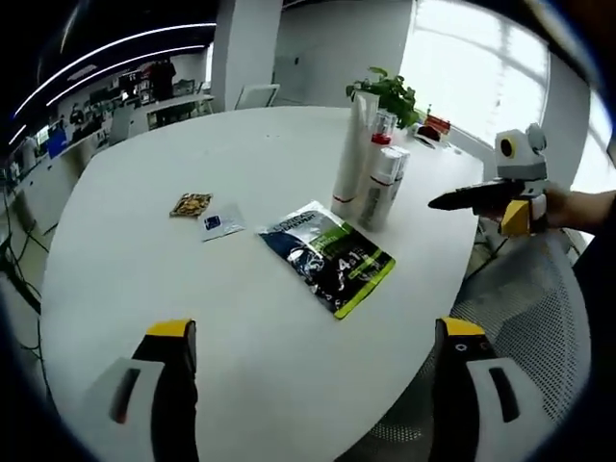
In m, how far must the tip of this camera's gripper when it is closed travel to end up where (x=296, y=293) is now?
0.089

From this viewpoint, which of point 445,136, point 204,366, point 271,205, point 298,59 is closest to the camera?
point 204,366

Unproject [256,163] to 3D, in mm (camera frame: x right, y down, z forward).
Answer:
(-127, -150, 428)

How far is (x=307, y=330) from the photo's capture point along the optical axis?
0.180 m

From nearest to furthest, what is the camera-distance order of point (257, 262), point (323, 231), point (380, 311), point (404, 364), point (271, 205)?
point (404, 364) → point (380, 311) → point (257, 262) → point (323, 231) → point (271, 205)

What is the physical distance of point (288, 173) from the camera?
0.406m

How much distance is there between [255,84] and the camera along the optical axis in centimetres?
226.0

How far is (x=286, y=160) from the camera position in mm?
455

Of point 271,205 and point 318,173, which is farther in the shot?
point 318,173

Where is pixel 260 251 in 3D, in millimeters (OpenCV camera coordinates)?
(-65, 27, 246)

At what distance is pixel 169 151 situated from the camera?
45.7 centimetres

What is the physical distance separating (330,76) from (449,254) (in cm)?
300.6

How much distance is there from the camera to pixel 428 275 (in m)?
0.249

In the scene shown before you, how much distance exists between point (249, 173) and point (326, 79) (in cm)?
286.9

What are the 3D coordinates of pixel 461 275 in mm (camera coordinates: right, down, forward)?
(237, 73, 255)

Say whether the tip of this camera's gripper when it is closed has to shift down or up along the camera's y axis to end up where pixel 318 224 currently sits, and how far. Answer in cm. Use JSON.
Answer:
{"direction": "up", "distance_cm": 5.8}

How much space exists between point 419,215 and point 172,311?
426 mm

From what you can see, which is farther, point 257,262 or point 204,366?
point 257,262

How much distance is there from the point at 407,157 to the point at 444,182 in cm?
41.1

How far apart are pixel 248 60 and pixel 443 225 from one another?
2.978 metres

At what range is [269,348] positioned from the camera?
16.1 cm

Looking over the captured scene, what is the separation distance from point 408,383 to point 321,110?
53.62 inches

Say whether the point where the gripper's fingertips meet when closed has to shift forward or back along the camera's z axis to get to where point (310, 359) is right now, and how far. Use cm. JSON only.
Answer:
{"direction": "forward", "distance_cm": 3.4}

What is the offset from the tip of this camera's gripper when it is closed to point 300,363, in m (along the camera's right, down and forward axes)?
(-0.008, 0.070, 0.030)

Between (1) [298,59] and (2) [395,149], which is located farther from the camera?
(1) [298,59]

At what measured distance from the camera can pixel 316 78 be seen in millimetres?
2441

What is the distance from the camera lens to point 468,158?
1.088 metres
